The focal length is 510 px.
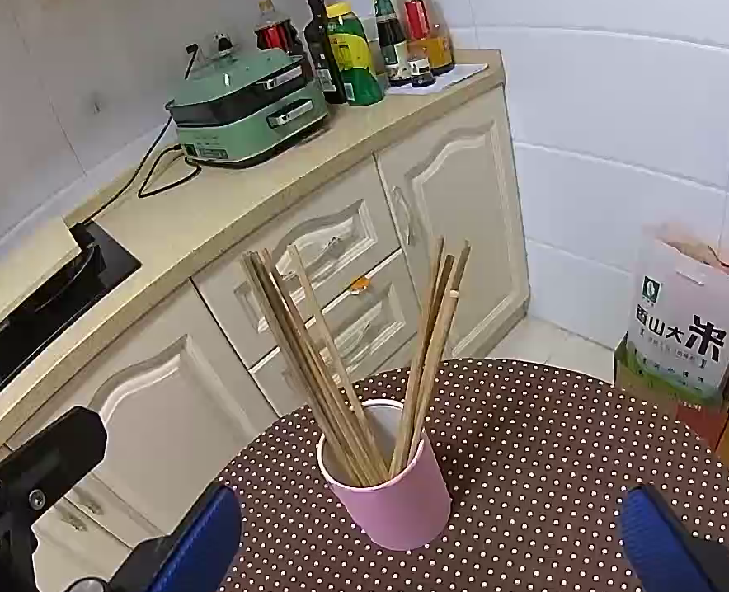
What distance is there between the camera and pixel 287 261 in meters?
0.860

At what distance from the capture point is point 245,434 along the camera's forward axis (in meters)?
0.904

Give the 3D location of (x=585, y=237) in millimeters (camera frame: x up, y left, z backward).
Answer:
(151, -525, -1134)

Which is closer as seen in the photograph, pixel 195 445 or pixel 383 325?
pixel 195 445

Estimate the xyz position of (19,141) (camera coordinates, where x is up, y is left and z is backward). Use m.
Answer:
(0.366, 0.786, -0.916)

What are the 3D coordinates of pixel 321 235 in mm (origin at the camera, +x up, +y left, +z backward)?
(106, 77, -887)

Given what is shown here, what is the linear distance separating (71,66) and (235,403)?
85.1cm

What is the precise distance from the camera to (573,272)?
4.046ft

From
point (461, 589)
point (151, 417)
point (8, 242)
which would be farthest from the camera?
point (8, 242)

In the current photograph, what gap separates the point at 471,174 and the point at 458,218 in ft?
0.339

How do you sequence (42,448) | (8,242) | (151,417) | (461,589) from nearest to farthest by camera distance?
(42,448) < (461,589) < (151,417) < (8,242)

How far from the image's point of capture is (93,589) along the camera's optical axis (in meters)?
0.064

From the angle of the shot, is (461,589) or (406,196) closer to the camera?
(461,589)

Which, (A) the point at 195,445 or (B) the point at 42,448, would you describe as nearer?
(B) the point at 42,448

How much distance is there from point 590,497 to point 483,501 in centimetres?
8.9

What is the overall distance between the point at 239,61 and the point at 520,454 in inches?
33.37

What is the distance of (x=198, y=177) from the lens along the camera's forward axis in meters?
0.991

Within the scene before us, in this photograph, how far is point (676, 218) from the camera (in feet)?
2.965

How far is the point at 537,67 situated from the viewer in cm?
96.3

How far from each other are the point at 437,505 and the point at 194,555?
0.316 metres

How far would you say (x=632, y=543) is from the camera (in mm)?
85

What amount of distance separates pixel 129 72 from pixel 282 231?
64.2cm

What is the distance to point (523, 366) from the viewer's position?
487 millimetres
